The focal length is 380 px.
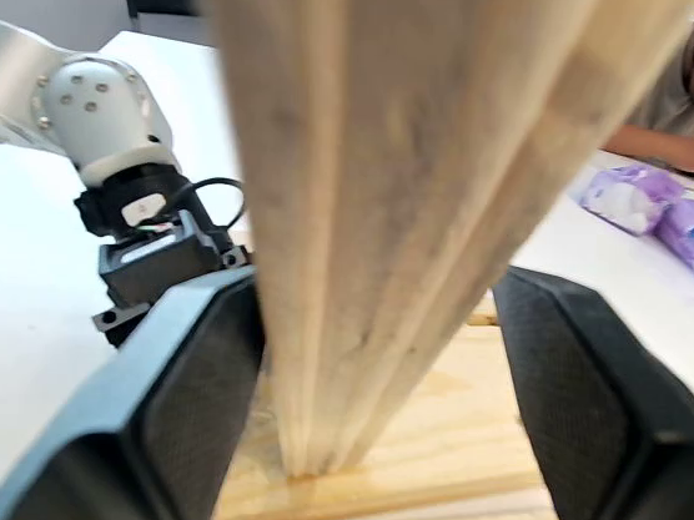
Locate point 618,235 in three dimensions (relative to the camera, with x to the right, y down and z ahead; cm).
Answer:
(37.3, -3.4, 49.9)

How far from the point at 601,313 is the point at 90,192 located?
0.25 m

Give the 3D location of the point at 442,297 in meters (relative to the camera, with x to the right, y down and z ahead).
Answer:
(0.018, 0.007, 0.071)

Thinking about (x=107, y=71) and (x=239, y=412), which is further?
(x=107, y=71)

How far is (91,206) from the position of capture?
21.8 cm

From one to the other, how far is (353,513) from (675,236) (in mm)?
565

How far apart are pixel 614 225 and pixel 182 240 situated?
0.57 meters

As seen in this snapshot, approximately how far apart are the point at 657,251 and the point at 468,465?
1.530ft

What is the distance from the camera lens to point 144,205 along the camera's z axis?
0.21 metres

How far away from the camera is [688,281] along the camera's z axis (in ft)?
1.46

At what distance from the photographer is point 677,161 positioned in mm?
769

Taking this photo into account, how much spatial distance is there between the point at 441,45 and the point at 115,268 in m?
0.19

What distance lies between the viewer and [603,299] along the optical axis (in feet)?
0.22

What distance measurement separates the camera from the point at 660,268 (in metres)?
0.45

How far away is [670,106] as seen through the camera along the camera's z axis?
0.88 m

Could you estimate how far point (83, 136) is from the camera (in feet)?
0.70

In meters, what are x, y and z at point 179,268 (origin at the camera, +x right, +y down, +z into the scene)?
(-0.085, 0.004, 0.198)

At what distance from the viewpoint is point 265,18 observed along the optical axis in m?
0.04

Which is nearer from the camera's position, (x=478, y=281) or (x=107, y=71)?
(x=478, y=281)

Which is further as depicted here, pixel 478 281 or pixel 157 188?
pixel 157 188

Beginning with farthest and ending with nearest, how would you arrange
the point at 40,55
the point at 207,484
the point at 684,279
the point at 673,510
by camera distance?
1. the point at 684,279
2. the point at 40,55
3. the point at 207,484
4. the point at 673,510

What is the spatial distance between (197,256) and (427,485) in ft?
0.56

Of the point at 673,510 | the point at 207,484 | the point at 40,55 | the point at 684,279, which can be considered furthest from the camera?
the point at 684,279
